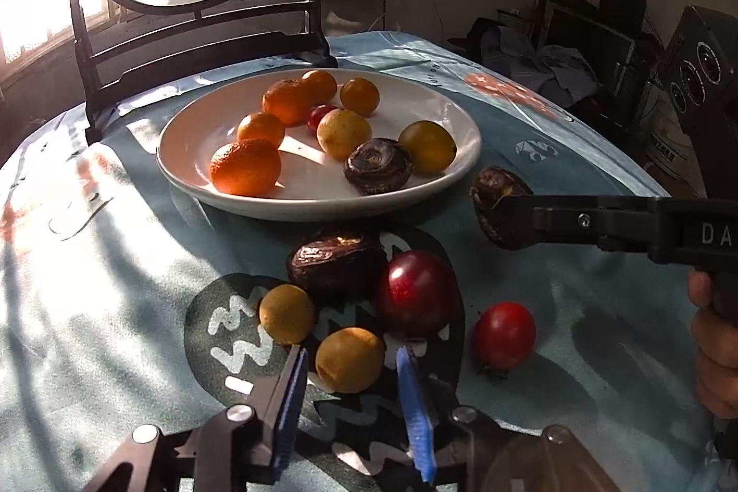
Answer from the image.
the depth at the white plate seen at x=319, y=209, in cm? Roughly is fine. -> 15 cm.
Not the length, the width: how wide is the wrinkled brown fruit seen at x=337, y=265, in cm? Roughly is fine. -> 3 cm.
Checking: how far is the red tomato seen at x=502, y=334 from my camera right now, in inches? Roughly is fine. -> 5 in.
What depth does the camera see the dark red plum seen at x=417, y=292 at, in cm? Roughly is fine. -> 13 cm.
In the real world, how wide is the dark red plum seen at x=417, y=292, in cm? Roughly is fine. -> 4 cm.
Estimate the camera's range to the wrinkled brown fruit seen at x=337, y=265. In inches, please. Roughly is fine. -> 5 in.
